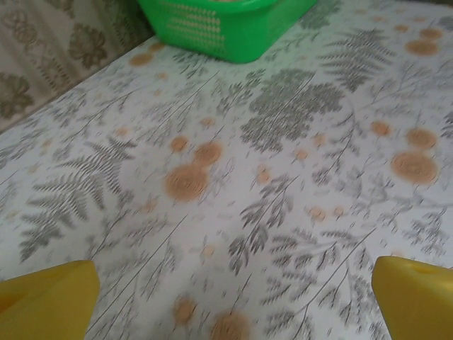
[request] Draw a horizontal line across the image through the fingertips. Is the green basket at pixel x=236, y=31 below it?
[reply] No.
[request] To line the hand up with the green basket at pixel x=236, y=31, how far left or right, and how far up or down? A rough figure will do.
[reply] Right 7 millimeters and up 78 millimeters.
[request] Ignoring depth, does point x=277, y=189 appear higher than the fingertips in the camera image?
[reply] Yes.
